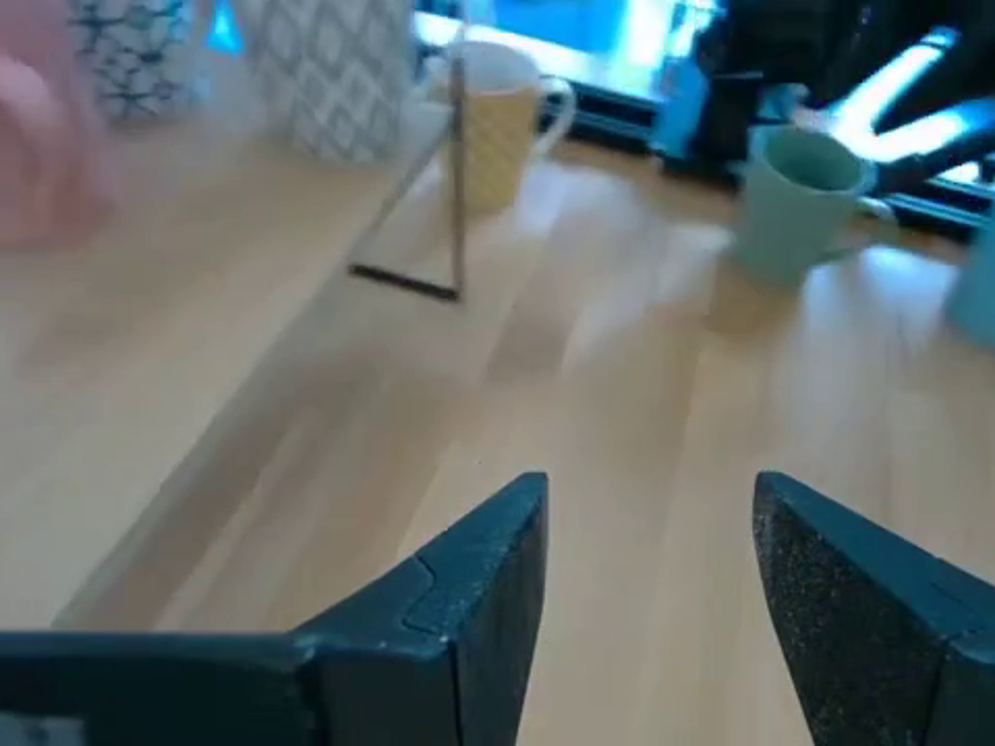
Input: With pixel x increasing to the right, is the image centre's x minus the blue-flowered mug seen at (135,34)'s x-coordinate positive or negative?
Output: positive
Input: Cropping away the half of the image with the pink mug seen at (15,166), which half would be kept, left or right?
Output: right
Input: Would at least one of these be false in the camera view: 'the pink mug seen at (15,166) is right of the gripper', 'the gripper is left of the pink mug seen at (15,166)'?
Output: yes
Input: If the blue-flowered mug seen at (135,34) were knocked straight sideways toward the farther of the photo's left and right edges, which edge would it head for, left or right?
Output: right
